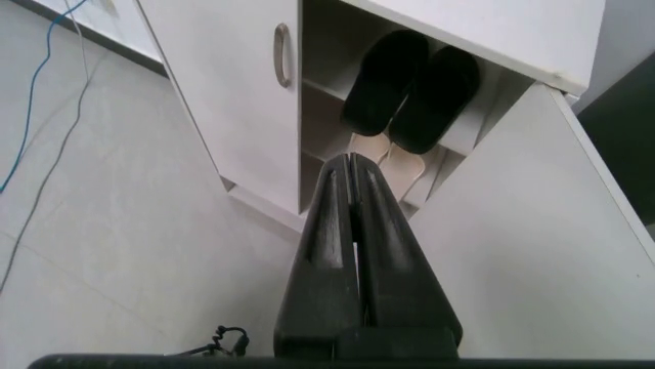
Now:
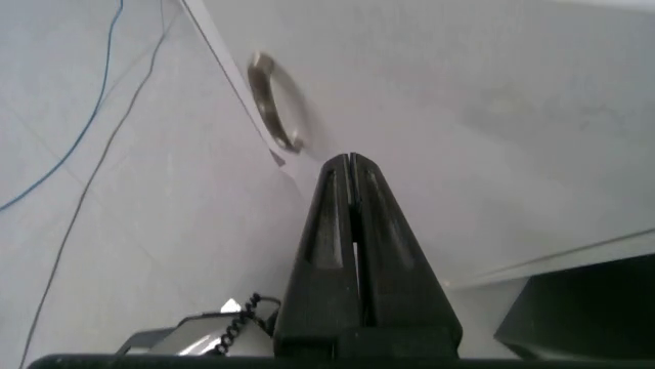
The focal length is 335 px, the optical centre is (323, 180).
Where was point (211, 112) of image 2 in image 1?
[151, 150]
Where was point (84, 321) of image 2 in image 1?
out of view
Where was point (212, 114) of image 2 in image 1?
[152, 152]
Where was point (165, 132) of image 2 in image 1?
[104, 174]
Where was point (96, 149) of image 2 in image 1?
[24, 199]
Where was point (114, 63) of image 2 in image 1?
[32, 111]
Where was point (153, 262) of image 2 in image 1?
[110, 301]
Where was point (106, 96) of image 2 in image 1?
[29, 146]
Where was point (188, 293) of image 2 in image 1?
[154, 322]
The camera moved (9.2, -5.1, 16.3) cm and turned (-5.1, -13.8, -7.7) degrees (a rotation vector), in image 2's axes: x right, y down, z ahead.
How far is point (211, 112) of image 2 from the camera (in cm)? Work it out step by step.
Match in image 1: (151, 150)
Lens distortion: small
With the camera's turn undone = (151, 150) rotated by (5.1, 13.8, 7.7) degrees = (248, 107)
Parallax in x = 248 - 211 = 37 px
Pixels from centre = 248 - 323 = -75 px
Depth = (focal length * move right - pixels from centre * move ahead) / parallax = (335 * 9.2 - (-75) * 16.3) / 37 = (3082 - (-1222.5)) / 37 = 4304.5 / 37 = 116.3 cm
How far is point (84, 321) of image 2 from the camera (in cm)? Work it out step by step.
Match in image 1: out of view, so can't triangulate
Depth by eye: about 100.5 cm
